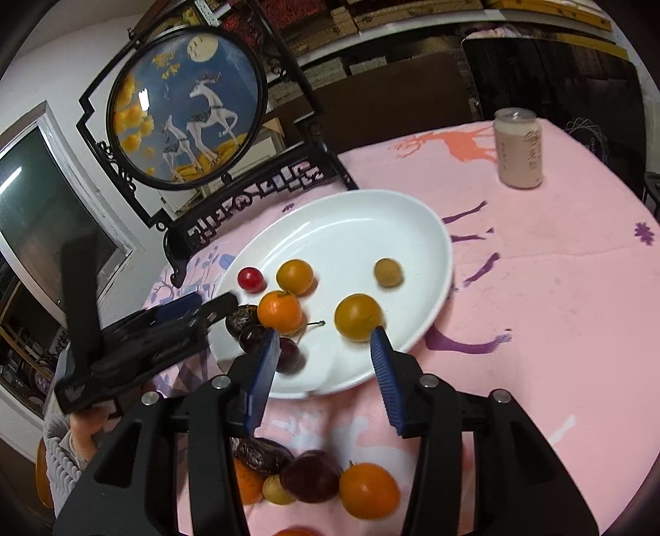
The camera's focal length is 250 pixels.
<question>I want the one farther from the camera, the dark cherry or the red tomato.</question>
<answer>The red tomato</answer>
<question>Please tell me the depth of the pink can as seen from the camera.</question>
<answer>0.199 m</answer>
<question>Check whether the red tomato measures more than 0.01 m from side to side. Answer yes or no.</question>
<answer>Yes</answer>
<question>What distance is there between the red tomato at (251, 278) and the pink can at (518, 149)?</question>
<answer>0.341 m</answer>
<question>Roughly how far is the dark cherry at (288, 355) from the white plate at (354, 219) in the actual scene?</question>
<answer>0.184 m</answer>
